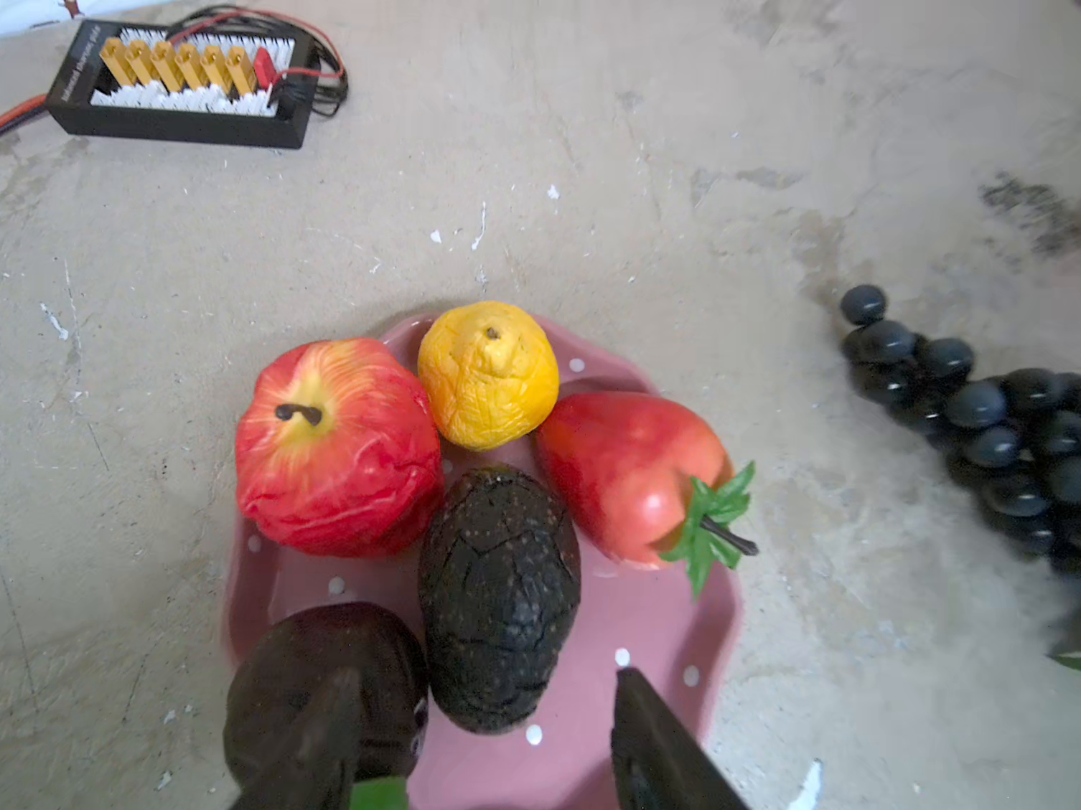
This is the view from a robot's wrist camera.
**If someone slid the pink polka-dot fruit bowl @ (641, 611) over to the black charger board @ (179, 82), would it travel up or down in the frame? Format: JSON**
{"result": "up"}

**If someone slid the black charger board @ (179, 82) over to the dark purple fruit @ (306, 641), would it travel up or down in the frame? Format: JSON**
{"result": "down"}

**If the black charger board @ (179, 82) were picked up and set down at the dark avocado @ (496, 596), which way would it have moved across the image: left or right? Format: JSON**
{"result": "right"}

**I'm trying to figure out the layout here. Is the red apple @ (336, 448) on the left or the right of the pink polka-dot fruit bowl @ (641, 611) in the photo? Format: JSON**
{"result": "left"}

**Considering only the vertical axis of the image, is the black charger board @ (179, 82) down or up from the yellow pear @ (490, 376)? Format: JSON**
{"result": "up"}

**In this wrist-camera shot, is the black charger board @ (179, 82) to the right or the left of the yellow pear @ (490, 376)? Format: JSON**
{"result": "left"}

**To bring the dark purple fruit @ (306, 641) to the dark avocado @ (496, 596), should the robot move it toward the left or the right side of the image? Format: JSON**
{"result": "right"}

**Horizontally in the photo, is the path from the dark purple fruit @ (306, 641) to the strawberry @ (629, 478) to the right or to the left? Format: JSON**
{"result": "right"}

